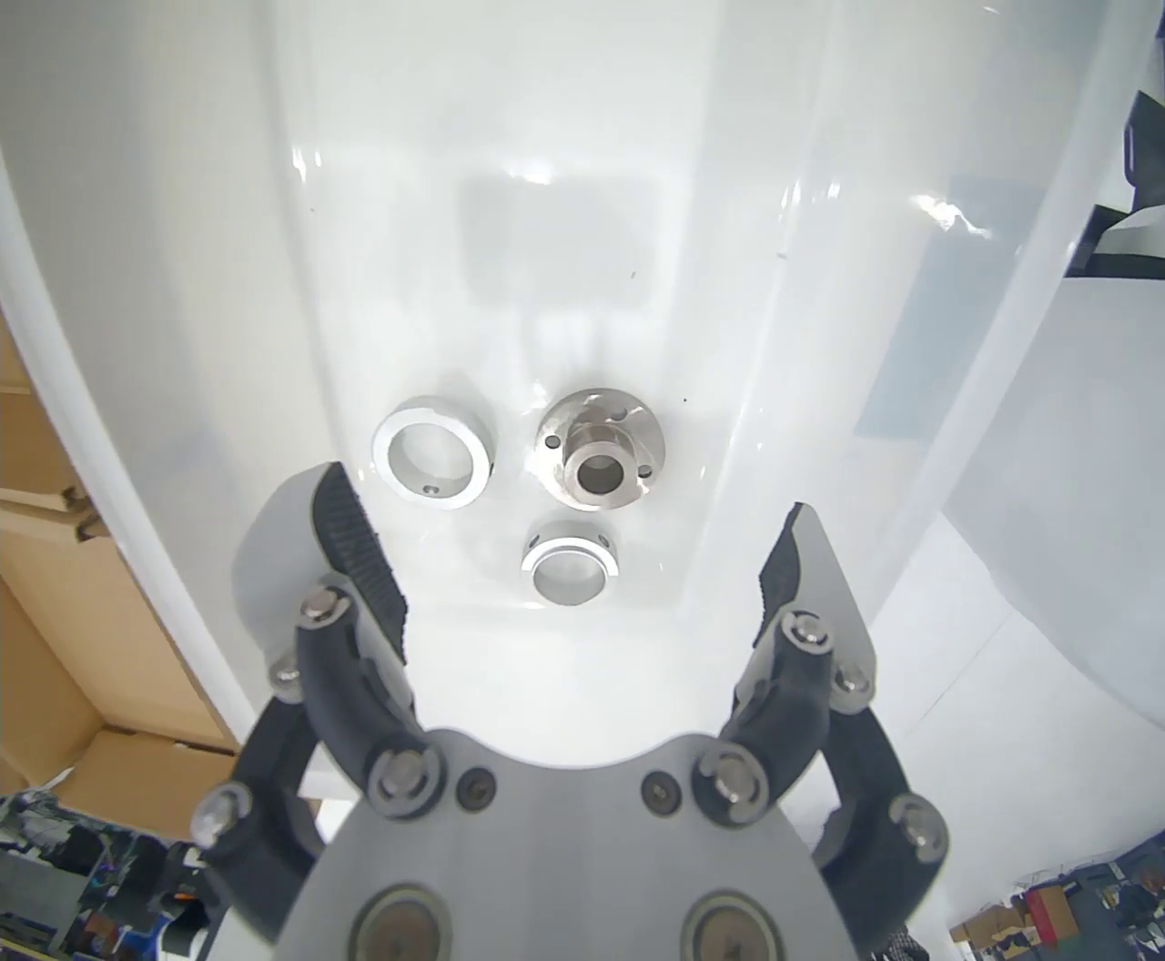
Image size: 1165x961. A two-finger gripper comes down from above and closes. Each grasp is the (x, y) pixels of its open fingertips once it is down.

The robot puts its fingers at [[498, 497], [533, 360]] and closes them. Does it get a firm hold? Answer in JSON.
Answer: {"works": false, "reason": "slips"}

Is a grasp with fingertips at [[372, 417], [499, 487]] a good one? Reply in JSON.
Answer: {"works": true}

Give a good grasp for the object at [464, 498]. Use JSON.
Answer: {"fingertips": [[366, 402], [507, 492]]}

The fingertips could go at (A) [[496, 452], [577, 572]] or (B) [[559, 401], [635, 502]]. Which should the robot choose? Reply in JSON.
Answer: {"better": "B", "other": "misses"}

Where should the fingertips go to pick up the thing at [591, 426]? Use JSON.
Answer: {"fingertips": [[562, 385], [623, 511]]}

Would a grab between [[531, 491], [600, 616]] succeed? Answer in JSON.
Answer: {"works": true}

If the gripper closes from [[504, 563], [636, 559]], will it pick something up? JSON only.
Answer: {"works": true}

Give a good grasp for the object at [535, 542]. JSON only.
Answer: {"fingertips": [[502, 556], [636, 564]]}

